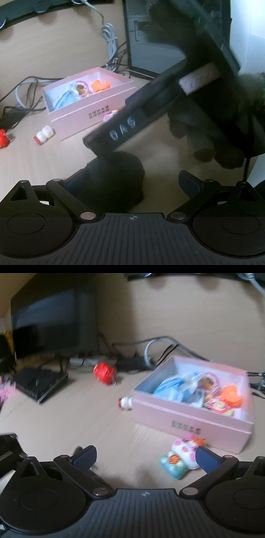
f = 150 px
| est. distance the black ridged slab at pixel (41,384) to the red cap at pixel (119,403) (inches) | 10.9 |
| the desk at pixel (78,419) range from camera (inches) | 11.9 |
| the point at (244,303) depth from viewpoint (inches) | 9.2 |
| distance camera to the point at (138,292) (inches) | 14.5 |
| more distant: the black ridged slab at pixel (41,384) or the open pink box at pixel (194,419) | black ridged slab |
| greater camera distance (the red round toy at pixel (104,373), the red cap at pixel (119,403)) | red round toy |
| camera depth of the point at (23,375) (inches) | 20.8 |
